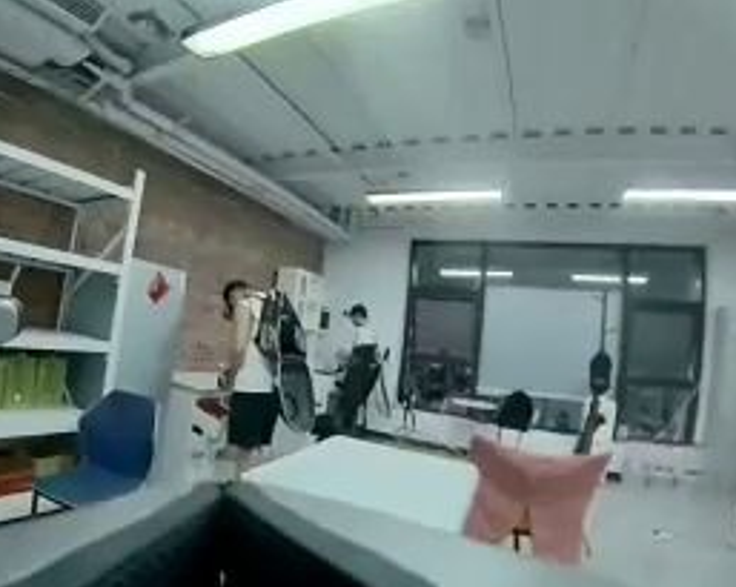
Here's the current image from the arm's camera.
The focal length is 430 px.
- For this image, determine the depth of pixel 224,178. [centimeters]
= 348.0
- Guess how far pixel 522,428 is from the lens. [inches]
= 190.1
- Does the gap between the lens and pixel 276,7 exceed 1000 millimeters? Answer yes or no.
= Yes
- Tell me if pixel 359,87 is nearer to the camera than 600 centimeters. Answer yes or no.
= Yes
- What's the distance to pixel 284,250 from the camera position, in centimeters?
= 481.0
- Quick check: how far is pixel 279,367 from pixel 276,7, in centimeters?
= 197.9
